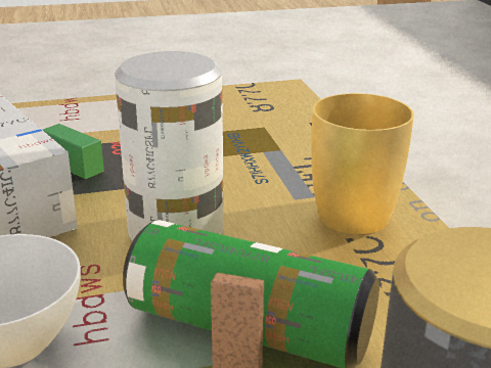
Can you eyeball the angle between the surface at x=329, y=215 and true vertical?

12 deg

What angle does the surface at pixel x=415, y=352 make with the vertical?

0 deg

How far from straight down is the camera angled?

62 deg

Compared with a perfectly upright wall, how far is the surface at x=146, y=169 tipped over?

0 deg

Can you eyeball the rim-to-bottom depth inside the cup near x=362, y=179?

7.7 cm

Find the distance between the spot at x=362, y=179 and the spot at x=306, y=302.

13.6 cm

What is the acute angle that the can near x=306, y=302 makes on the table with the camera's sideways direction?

23 deg

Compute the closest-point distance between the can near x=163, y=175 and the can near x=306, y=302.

2.0 cm

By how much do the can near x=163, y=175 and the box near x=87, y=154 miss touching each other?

8.0 cm

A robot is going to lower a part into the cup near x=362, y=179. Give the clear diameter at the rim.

6.5 cm

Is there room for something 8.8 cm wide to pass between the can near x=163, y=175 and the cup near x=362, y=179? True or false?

False

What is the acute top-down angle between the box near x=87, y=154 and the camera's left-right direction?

40 deg

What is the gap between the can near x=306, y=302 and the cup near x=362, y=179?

8.9 cm

